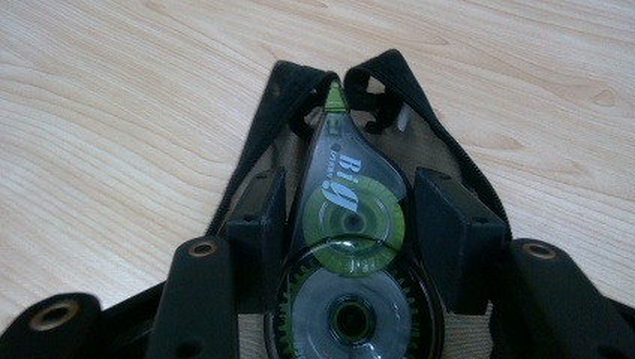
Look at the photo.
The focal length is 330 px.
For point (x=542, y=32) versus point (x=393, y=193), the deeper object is point (x=542, y=32).
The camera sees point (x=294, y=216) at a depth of 86 mm.
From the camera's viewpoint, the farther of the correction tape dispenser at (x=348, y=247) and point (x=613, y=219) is point (x=613, y=219).
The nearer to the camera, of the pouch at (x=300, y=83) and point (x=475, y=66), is the pouch at (x=300, y=83).
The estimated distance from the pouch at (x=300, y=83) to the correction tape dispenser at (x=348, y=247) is 86 mm.
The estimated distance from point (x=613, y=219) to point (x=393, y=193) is 170 mm.
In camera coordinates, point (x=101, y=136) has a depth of 219 mm.
